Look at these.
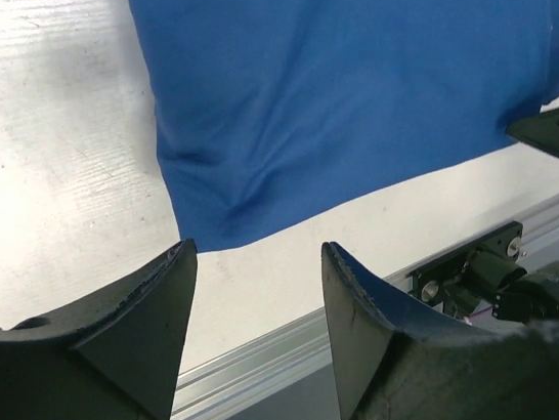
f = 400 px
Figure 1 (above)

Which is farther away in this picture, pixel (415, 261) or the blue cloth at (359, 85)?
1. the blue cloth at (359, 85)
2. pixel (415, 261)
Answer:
2
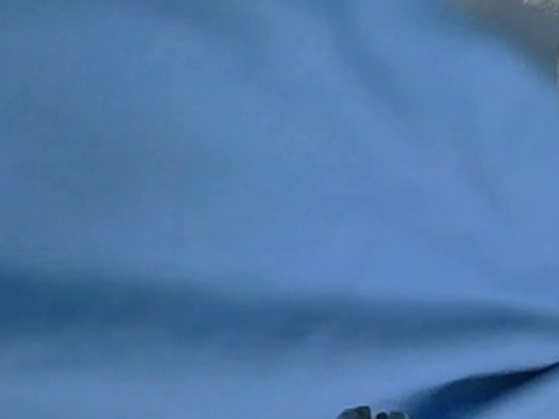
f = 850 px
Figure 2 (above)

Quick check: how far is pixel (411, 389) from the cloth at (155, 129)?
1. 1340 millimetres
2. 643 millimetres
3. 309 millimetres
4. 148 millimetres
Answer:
4
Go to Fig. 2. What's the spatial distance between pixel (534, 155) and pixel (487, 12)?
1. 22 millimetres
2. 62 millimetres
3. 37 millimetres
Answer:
2
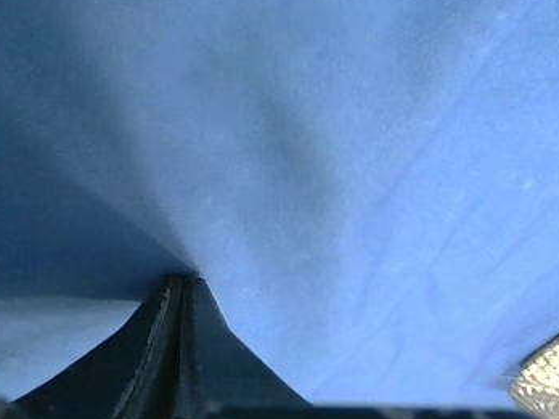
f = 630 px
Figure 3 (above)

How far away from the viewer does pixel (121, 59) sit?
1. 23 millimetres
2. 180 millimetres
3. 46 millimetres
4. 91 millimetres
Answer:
4
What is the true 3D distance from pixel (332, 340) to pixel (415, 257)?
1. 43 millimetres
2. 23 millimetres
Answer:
1
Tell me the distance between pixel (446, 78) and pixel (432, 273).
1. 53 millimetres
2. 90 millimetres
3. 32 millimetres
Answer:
2
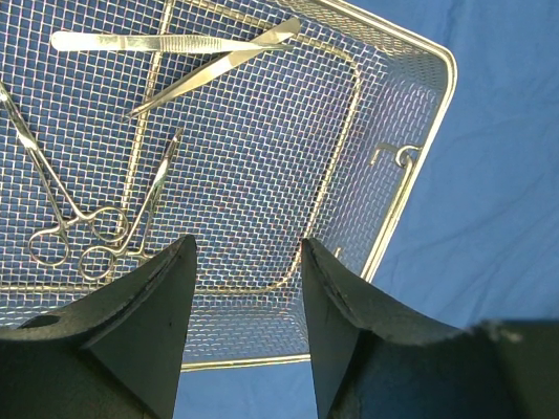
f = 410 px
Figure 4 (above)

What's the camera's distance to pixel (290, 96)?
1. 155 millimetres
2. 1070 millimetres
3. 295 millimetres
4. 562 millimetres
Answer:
3
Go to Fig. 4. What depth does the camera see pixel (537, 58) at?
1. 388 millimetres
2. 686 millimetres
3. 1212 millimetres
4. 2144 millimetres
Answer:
1
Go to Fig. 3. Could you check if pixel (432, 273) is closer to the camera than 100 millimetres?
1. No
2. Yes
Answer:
1
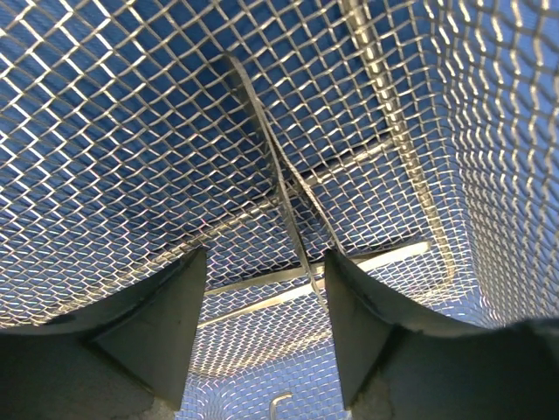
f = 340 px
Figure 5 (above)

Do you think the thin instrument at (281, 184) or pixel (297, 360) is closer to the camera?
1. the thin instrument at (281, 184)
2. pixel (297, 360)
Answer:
1
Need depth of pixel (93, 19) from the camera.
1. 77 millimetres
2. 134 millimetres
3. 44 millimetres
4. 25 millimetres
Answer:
1
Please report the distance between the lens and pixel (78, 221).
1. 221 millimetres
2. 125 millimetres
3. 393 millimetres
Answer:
2
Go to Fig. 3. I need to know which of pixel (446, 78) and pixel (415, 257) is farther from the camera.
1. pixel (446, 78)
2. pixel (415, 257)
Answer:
2
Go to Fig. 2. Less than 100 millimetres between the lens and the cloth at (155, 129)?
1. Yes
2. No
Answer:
2
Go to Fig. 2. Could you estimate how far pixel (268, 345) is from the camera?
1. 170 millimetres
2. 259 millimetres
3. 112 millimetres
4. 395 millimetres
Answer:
2
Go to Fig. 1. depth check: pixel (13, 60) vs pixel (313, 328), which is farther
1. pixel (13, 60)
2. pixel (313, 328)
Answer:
2
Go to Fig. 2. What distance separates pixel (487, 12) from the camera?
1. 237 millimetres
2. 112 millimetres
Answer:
1
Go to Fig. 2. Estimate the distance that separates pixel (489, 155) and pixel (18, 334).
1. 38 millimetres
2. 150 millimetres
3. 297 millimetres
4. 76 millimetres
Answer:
2
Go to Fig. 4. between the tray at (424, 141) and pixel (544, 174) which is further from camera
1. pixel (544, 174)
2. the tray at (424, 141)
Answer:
1
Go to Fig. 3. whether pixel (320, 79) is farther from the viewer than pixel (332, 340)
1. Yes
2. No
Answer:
2
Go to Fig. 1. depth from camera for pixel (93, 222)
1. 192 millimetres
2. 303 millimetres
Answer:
2
